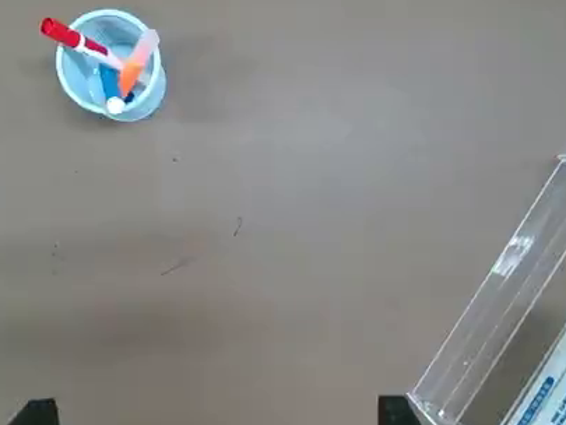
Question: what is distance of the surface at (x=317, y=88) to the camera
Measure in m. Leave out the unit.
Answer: 0.577

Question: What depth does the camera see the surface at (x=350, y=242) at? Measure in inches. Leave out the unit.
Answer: 23.3

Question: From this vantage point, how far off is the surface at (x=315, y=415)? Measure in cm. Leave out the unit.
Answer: 60.0

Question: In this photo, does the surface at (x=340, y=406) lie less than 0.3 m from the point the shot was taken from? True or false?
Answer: false

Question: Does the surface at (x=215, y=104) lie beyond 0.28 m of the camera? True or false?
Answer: true

